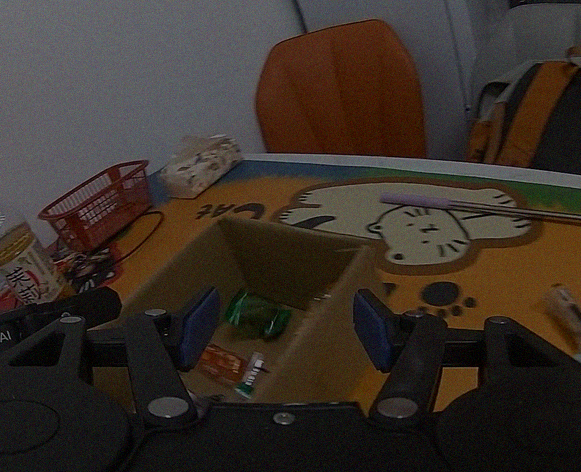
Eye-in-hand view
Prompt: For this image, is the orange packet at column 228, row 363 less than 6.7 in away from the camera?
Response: No

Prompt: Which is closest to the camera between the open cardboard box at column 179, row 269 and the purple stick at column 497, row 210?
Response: The open cardboard box

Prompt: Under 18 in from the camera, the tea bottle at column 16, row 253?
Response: Yes

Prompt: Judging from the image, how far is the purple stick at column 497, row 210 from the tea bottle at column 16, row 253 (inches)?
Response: About 20.5 in

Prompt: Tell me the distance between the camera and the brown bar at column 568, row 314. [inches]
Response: About 9.4 in

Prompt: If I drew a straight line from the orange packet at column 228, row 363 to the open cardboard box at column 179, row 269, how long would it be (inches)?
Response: About 3.5 in

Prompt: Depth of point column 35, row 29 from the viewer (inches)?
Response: About 23.3 in

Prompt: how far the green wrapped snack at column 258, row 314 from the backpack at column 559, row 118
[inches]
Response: About 24.0 in

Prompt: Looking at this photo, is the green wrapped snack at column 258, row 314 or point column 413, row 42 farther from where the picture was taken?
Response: Point column 413, row 42

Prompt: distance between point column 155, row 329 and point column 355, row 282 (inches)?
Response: About 6.8 in

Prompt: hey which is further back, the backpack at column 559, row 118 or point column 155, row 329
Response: The backpack at column 559, row 118

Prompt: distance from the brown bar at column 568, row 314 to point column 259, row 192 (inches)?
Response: About 18.5 in

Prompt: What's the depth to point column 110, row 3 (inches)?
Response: About 27.6 in

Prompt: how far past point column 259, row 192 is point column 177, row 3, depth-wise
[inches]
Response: About 8.6 in

